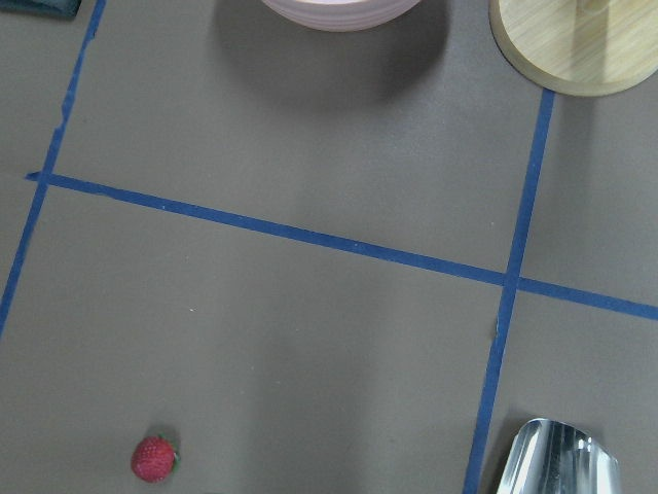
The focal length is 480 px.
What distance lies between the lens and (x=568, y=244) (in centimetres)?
36.6

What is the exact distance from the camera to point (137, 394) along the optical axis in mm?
381

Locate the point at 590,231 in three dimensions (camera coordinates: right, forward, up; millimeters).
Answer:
(201, 366, 11)

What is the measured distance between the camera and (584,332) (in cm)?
35.7

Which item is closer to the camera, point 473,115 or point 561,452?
point 561,452

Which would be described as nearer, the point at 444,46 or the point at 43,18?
the point at 444,46

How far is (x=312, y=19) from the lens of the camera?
0.341 m

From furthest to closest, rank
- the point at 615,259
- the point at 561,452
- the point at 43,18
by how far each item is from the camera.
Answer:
the point at 43,18, the point at 615,259, the point at 561,452

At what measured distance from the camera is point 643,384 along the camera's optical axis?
0.349 m

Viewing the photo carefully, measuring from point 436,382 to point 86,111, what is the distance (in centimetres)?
37.3

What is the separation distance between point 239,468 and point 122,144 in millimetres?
284

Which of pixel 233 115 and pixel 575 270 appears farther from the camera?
pixel 233 115

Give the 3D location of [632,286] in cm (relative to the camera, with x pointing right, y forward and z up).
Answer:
(22.8, 35.8, -3.1)

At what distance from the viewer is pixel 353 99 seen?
0.396m

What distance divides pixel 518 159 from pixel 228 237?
242 millimetres

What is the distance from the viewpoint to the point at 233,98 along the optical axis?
15.99 inches

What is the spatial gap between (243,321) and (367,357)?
10.3cm

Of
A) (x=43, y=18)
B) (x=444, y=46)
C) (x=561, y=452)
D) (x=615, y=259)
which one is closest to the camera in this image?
(x=561, y=452)

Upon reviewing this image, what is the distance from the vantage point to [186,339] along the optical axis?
0.383 meters

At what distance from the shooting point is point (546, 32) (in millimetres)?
375

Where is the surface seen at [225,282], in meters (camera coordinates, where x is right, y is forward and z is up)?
(-0.085, 0.386, -0.030)

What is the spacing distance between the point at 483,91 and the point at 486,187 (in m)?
0.081

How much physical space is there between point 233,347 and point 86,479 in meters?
0.156
